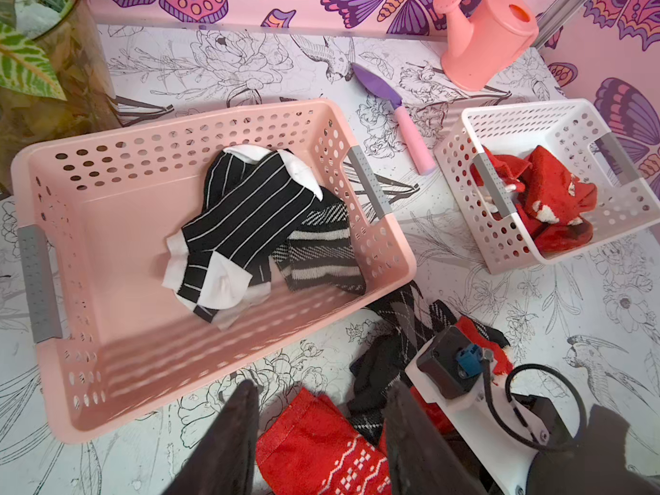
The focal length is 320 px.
the pink basket near (108, 191) sideways distance from gripper: Left by 22.0cm
range to the red patterned sock near (322, 468) from gripper tips: 22.5cm
the pink basket near (108, 191) distance along gripper axis: 24.3cm
the pink handle near (421, 155) L/R: Right
the pink handle near (421, 155) camera depth: 46.1cm
